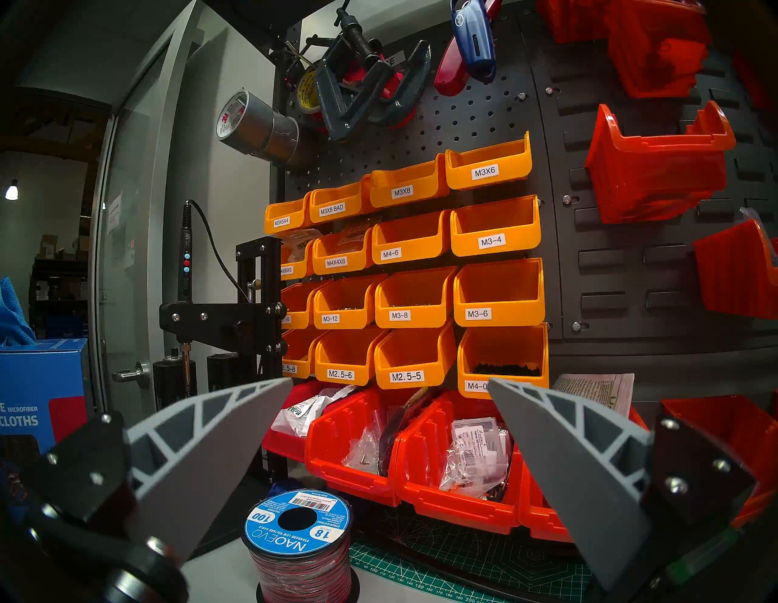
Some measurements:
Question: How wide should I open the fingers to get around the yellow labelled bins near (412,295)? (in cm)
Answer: approximately 9.7 cm

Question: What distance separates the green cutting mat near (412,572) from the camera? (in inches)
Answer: approximately 10.0 in

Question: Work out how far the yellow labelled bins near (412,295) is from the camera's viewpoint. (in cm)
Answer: approximately 40.3 cm

